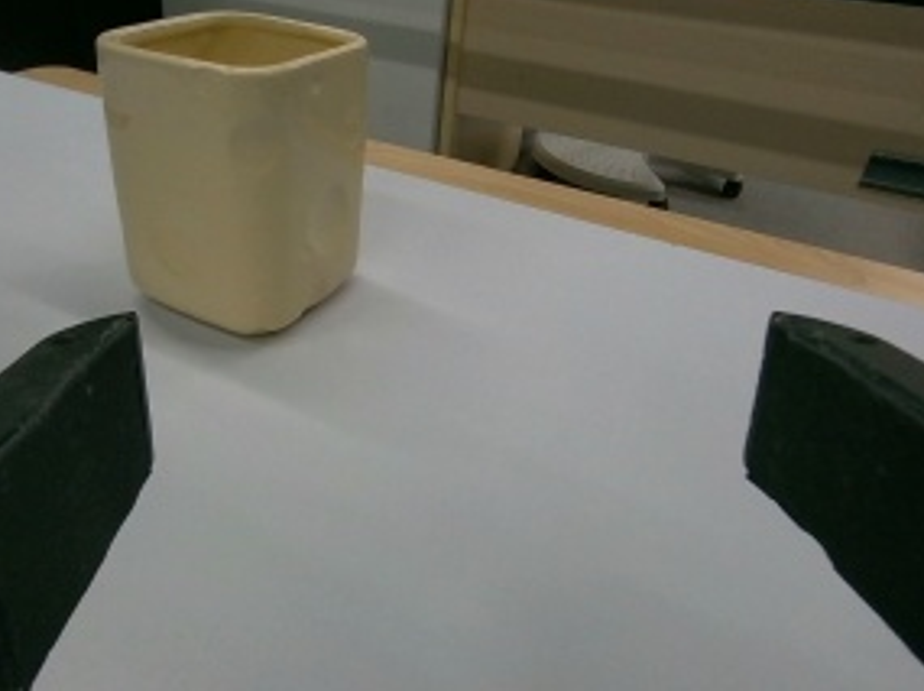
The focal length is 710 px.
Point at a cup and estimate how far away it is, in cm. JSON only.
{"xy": [235, 85], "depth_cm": 22.6}
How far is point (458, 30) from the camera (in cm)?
145.4
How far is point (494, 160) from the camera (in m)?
1.934
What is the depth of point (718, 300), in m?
0.337
